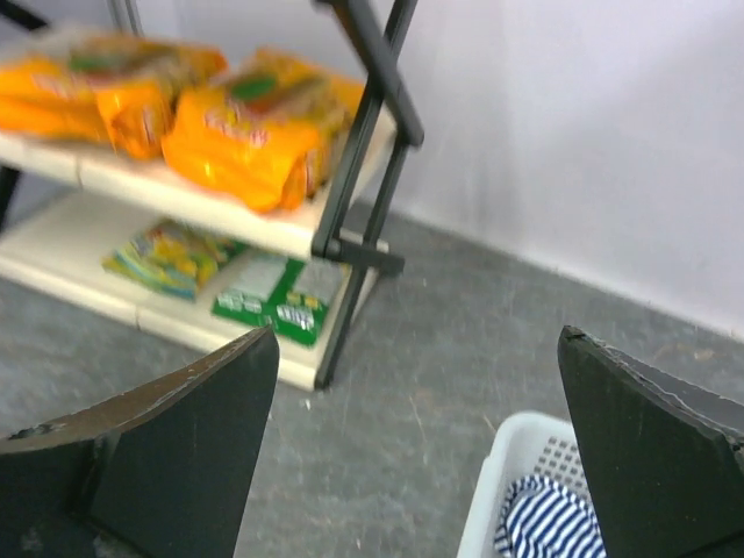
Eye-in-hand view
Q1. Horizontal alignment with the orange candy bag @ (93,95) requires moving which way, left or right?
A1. left

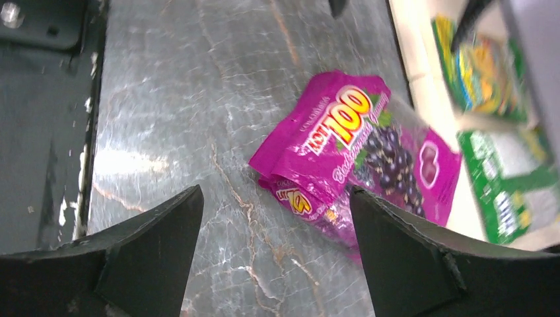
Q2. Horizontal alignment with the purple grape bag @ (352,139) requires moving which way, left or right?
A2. right

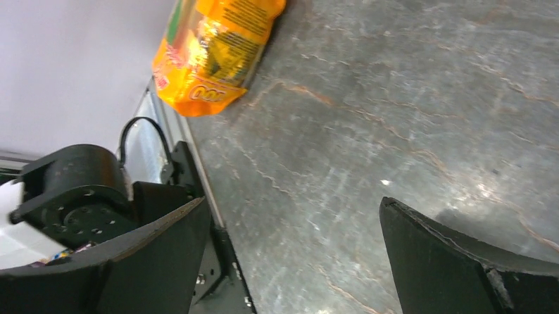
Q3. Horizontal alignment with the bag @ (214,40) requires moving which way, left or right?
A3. left

